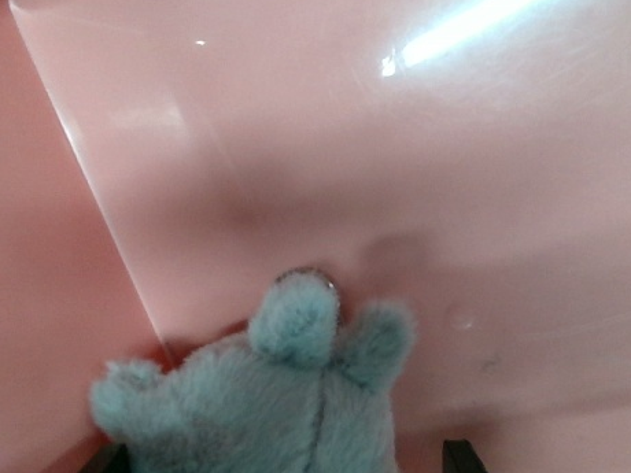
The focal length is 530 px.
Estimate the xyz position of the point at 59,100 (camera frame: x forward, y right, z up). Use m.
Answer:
(0.186, -0.089, 0.047)

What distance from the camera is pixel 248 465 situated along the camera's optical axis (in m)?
0.134

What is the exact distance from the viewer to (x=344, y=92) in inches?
6.45

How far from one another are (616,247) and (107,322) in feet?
0.555

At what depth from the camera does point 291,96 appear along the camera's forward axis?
0.168m

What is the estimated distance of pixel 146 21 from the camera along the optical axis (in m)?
0.170

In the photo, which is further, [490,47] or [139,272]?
[139,272]

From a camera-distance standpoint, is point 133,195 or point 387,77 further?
point 133,195

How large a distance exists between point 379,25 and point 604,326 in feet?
0.385

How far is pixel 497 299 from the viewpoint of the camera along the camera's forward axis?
17.2 centimetres

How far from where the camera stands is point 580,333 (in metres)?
0.169

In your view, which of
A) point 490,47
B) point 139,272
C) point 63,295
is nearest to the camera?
point 490,47

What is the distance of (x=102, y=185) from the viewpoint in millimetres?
192

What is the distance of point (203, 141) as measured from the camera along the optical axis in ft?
0.585

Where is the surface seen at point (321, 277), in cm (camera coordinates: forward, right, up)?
(18.2, 0.2, -1.4)

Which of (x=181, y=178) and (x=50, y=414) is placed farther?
(x=181, y=178)

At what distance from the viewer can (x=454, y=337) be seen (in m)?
0.178

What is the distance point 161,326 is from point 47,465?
0.210ft

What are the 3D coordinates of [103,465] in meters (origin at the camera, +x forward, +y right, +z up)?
(0.133, -0.054, -0.058)

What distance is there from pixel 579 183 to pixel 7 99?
0.591 ft

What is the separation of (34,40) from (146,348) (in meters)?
0.114

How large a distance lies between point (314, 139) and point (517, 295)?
0.082m

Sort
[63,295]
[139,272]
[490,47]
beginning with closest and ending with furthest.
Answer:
[490,47] → [63,295] → [139,272]
